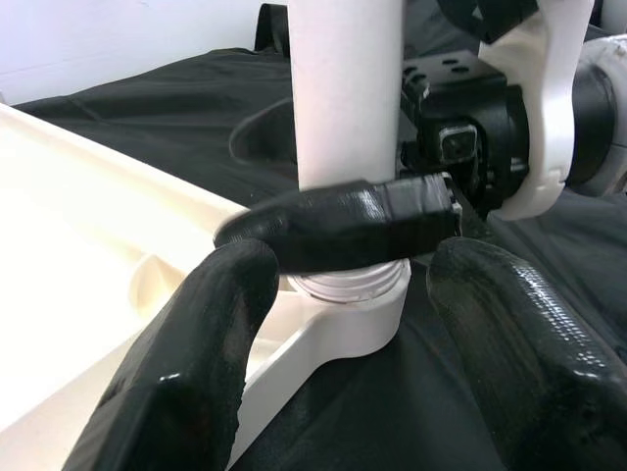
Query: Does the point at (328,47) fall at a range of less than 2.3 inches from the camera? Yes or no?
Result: no
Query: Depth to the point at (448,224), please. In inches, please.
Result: Close to 4.2 inches.
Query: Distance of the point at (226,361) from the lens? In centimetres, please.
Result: Estimated at 6.7 centimetres.
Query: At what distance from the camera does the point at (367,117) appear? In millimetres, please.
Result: Around 121 millimetres.
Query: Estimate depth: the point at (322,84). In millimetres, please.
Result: Roughly 116 millimetres from the viewpoint.
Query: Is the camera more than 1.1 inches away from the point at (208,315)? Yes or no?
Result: yes
